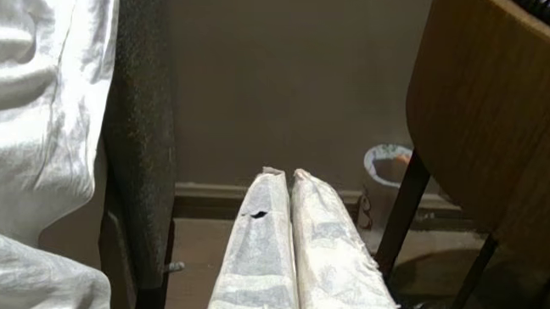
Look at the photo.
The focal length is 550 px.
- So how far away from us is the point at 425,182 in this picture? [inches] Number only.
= 28.3
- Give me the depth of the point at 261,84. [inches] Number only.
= 33.3
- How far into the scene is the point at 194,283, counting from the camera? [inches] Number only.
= 35.8
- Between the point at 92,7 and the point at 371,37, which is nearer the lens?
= point at 92,7
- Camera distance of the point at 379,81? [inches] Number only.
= 33.6
